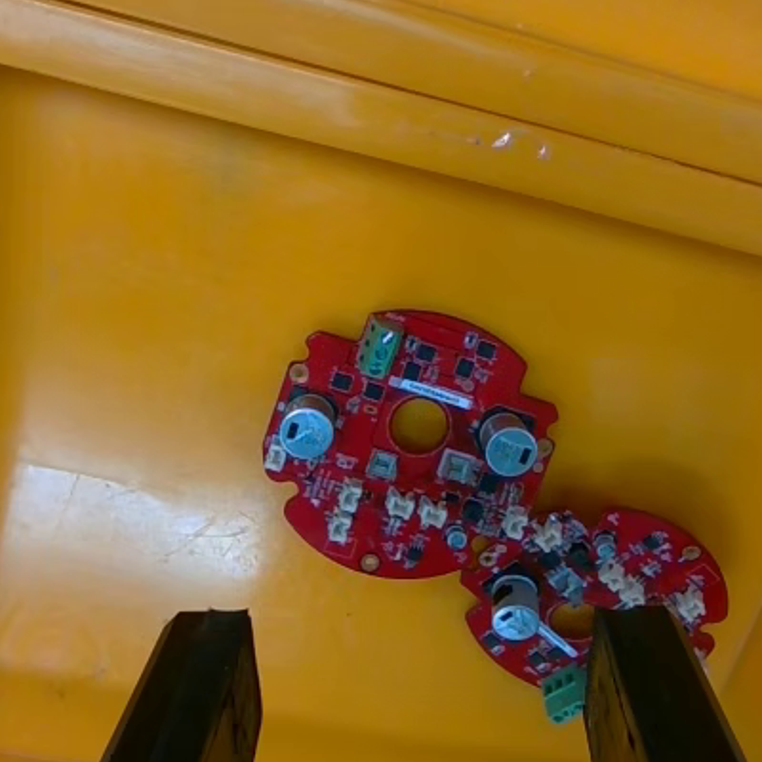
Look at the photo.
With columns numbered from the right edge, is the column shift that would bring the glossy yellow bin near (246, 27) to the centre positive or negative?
Negative

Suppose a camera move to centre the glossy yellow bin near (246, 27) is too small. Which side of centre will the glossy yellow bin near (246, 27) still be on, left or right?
Left

